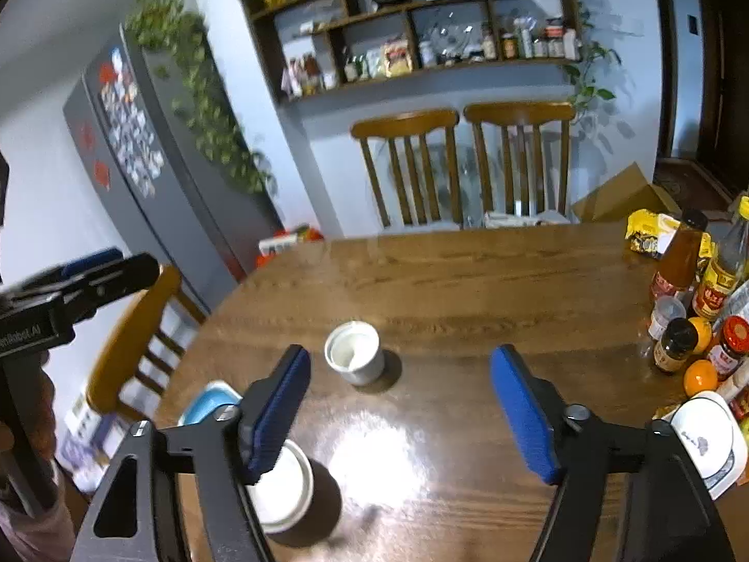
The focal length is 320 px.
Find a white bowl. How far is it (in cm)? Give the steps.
Location: (352, 346)
Opposite edges: (345, 323), (361, 385)
Apparent size = √((361 - 345)² + (385 - 323)²) = 64 px
Real size ≈ 9.9 cm
Distance = focal length · real size / apparent size = 320 · 9.9 / 64 = 49.5 cm
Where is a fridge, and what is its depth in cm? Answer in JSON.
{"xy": [174, 204], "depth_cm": 109.4}
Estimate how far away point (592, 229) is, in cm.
61.6
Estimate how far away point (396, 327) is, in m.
0.540
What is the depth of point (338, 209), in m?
1.734
